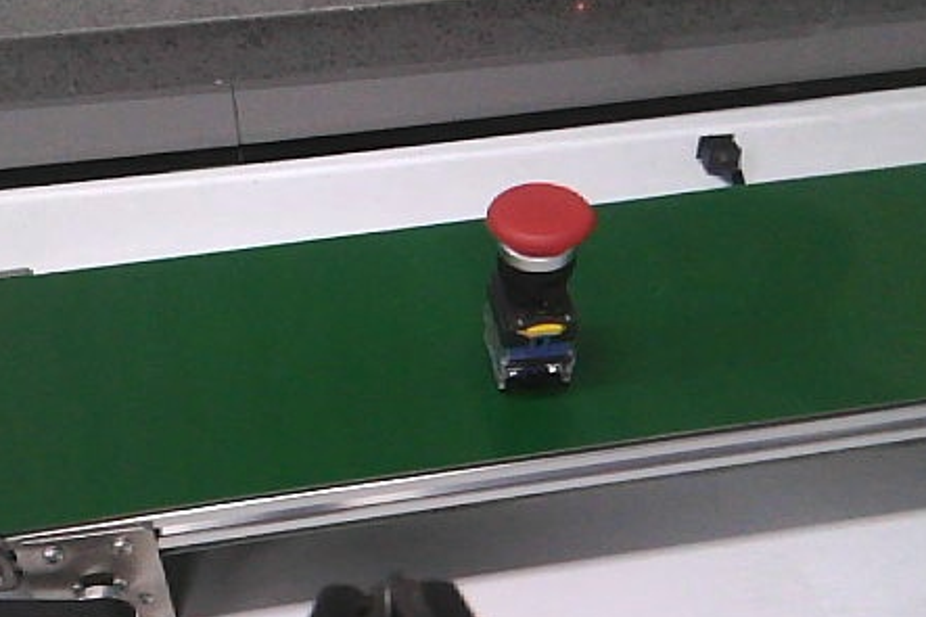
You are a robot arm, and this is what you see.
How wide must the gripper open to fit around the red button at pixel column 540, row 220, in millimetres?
37 mm
